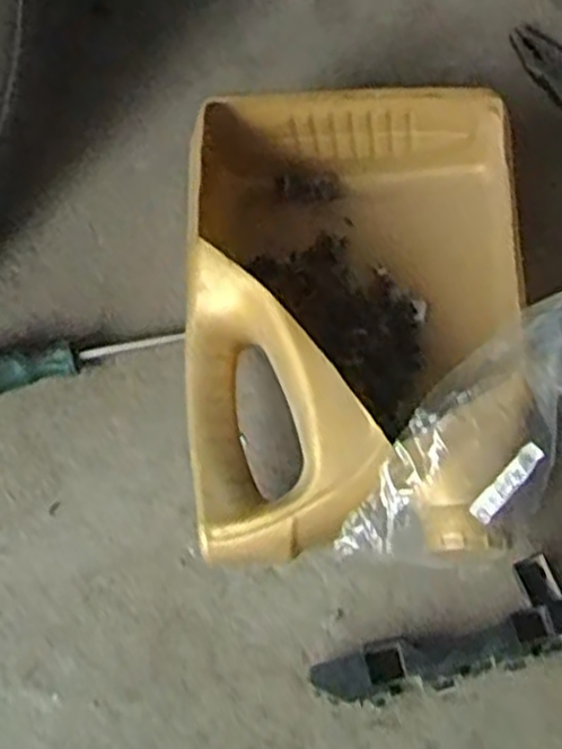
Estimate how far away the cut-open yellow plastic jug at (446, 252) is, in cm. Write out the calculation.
Opposite edges: (293, 91), (293, 557)
Physical size ≈ 29.6 cm
Size in pixels = 557 − 91 = 466 px
Focal length ≈ 870 px
Depth = focal length × physical size ÷ size in pixels = 870 × 29.6 ÷ 466 = 55.3 cm
